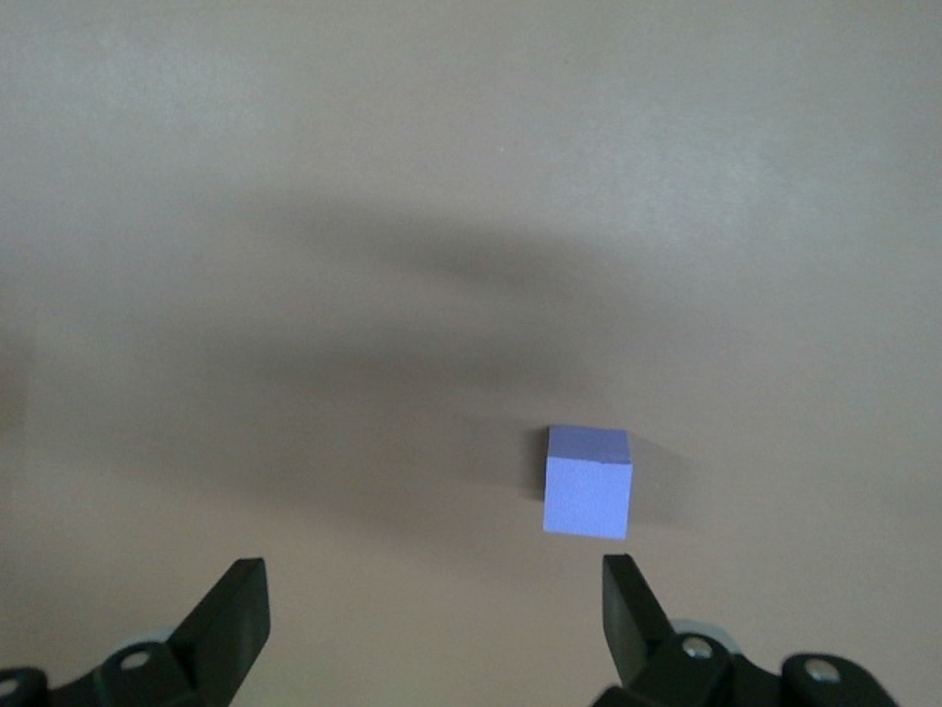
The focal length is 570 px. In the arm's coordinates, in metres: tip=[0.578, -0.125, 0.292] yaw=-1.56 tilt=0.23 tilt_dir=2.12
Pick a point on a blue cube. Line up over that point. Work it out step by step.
Blue cube: pixel (586, 460)
Where the gripper would land: (531, 345)
Offset right in the image ≈ 0.045 m
Offset up in the image ≈ -0.068 m
Image right, in the arm's axes = (cos(yaw), sin(yaw)) = (cos(-1.56), sin(-1.56)) = (0.011, -1.000)
Image up, in the arm's axes = (-sin(yaw), cos(yaw)) = (1.000, 0.011)
Move = offset right × image right + offset up × image up = 0.045 × (0.011, -1.000) + (-0.068) × (1.000, 0.011) = (-0.068, -0.046) m
New position = tip + move = (0.578, -0.125) + (-0.068, -0.046) = (0.510, -0.171) m
Length of the move = √((-0.068)² + (-0.046)²) = 0.082 m
Lined up already (within 0.02 m)? 0.082 ≥ 0.02, so no
